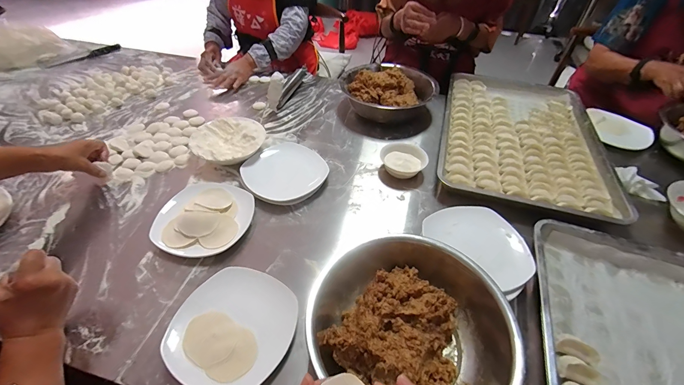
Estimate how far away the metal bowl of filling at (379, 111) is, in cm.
91.6
